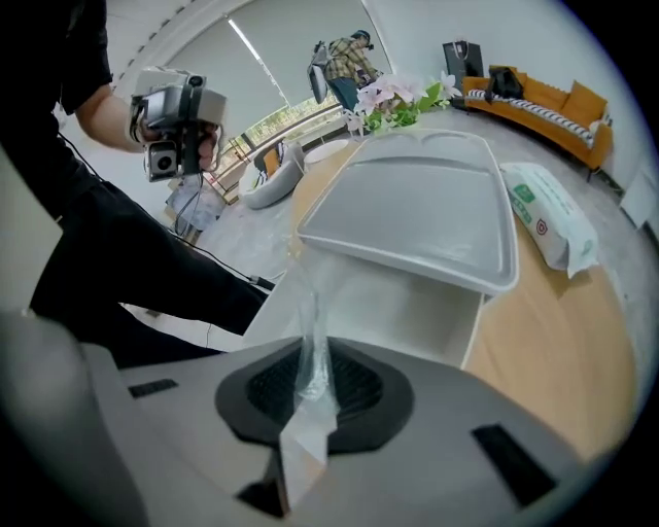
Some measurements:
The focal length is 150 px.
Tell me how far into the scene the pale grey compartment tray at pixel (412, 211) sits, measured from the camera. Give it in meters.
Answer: about 0.123 m
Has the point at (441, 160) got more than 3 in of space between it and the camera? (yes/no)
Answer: yes
